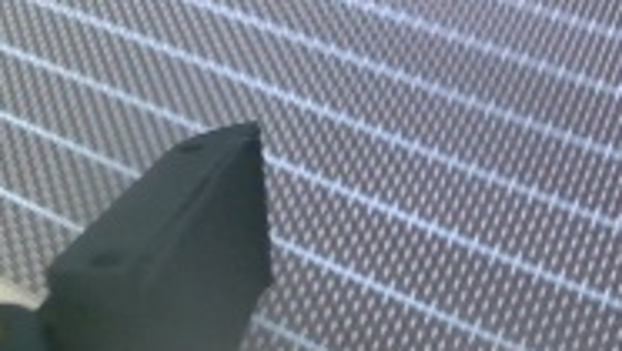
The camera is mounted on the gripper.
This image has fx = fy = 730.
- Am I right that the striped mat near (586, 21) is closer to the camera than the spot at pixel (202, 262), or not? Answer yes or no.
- No
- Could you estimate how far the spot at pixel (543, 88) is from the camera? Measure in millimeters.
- Approx. 131 mm
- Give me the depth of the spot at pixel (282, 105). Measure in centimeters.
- Approx. 14.2 cm
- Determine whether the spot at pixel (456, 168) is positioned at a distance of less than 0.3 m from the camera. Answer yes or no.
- Yes
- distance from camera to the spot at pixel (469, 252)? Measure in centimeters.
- Approx. 12.1 cm
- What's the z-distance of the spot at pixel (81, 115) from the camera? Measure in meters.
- Approx. 0.151 m
